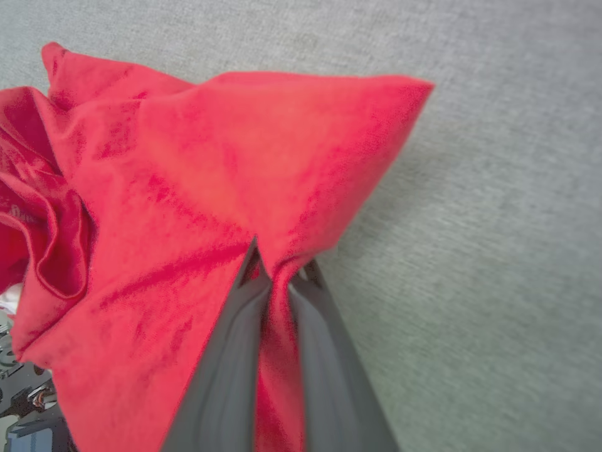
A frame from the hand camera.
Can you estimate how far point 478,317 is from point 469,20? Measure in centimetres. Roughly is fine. About 12 cm apart.
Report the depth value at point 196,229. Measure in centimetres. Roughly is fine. Point 196,229 sits about 13 cm away.
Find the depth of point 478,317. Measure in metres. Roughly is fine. It's about 0.11 m away.
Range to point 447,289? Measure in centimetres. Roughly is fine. Somewhere near 11 cm.
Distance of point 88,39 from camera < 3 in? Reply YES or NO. NO
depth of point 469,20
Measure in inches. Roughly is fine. Roughly 5 in from the viewpoint.
